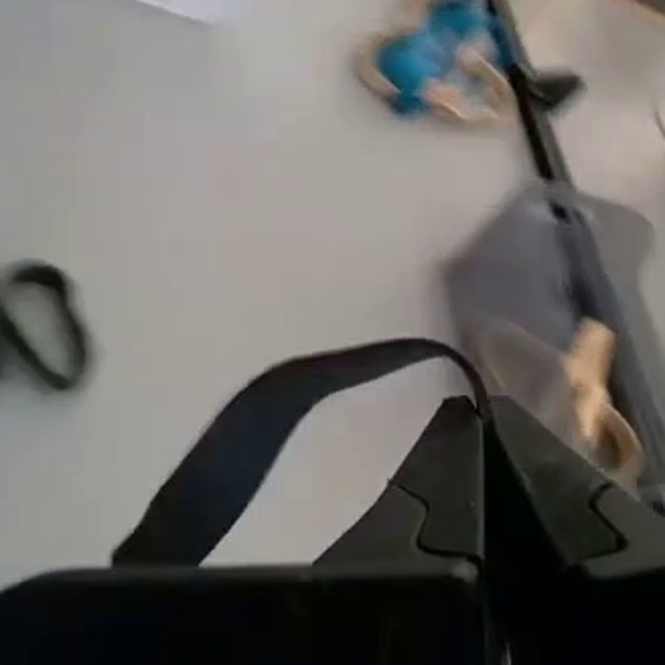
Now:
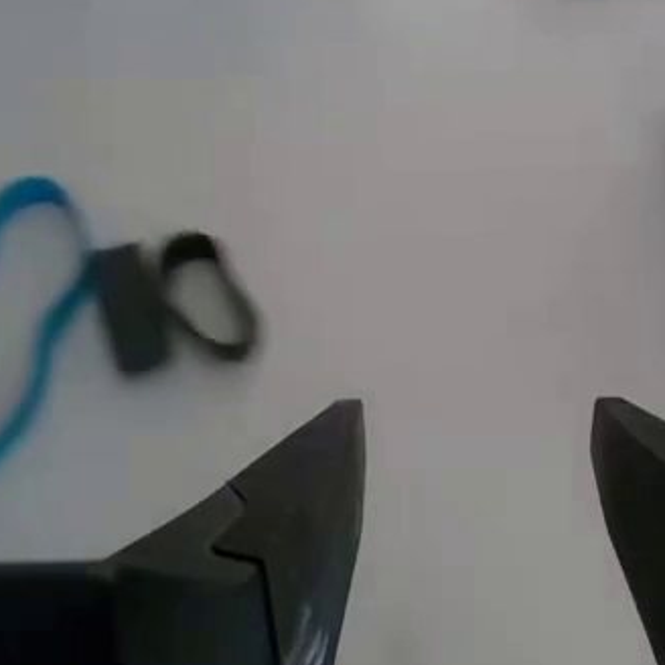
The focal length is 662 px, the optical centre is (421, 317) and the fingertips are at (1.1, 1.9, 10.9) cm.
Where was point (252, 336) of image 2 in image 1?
[83, 371]
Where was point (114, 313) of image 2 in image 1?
out of view
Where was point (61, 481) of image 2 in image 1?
out of view
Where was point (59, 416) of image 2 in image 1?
out of view
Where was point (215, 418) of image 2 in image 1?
[38, 441]
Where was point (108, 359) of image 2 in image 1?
out of view
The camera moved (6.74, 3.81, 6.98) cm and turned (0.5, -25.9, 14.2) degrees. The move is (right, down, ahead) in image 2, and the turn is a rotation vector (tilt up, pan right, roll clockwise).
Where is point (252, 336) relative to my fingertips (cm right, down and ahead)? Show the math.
In image 1: (83, 371)
Lens distortion: small
Corrected for the turn = (83, 371) rotated by (-0.5, 25.9, -14.2) degrees = (426, 409)
Disparity in x = 426 - 252 = 174 px
Pixels from centre = 426 - 421 = 5 px
Depth = (focal length · move right - pixels from centre · move ahead) / disparity = (662 · 6.74 - 5 · 6.98) / 174 = (4461.88 - 34.9) / 174 = 4426.98 / 174 = 25.4 cm
Right of the camera = (x - centre x) · depth / focal length = (252 - 421) · 25.4 / 662 = -6.5 cm
Down from the camera = (y - centre y) · depth / focal length = (336 - 317) · 25.4 / 662 = 0.7 cm
Offset = (right, down, depth) - fingertips = (-6.5, 0.7, 25.4) - (1.1, 1.9, 10.9) = (-7.6, -1.2, 14.5) cm
Between the fingers? no
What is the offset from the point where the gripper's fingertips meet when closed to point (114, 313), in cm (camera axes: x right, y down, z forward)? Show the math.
In image 1: out of view, so can't triangulate
Depth ≈ 25.2 cm
Right of the camera = (x - centre x) · depth / focal length = (114 - 421) · 25.2 / 662 = -11.7 cm
Down from the camera = (y - centre y) · depth / focal length = (313 - 317) · 25.2 / 662 = -0.2 cm
Offset = (right, down, depth) - fingertips = (-11.7, -0.2, 25.2) - (1.1, 1.9, 10.9) = (-12.8, -2.1, 14.3) cm
Between the fingers? no
